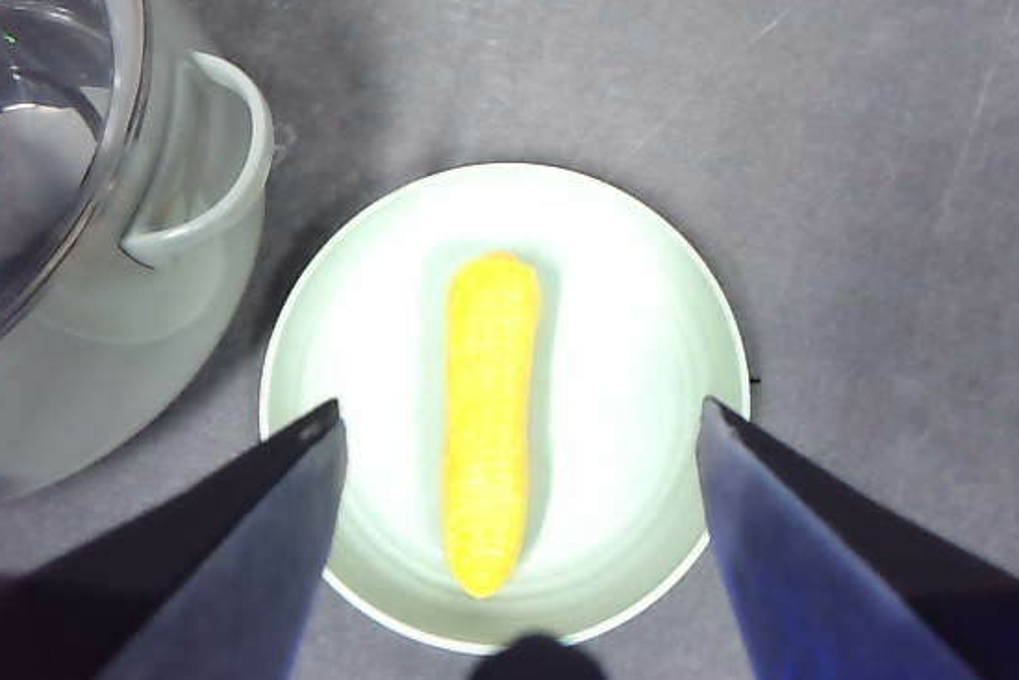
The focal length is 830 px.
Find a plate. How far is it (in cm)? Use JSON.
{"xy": [658, 299], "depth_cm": 36.9}
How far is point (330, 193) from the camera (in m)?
0.40
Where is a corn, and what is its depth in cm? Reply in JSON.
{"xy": [493, 417], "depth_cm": 32.4}
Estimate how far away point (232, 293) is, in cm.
34.3
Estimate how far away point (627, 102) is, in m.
0.41
